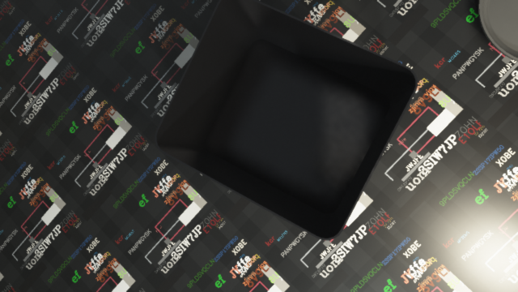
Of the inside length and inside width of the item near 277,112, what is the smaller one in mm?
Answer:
177
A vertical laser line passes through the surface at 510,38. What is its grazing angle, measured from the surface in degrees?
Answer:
90
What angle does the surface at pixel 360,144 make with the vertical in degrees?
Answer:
90
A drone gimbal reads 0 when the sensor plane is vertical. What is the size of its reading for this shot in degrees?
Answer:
79
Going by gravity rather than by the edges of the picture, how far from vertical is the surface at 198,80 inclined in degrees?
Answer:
0
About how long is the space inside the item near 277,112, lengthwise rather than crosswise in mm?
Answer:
208
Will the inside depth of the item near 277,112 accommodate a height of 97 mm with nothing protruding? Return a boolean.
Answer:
True
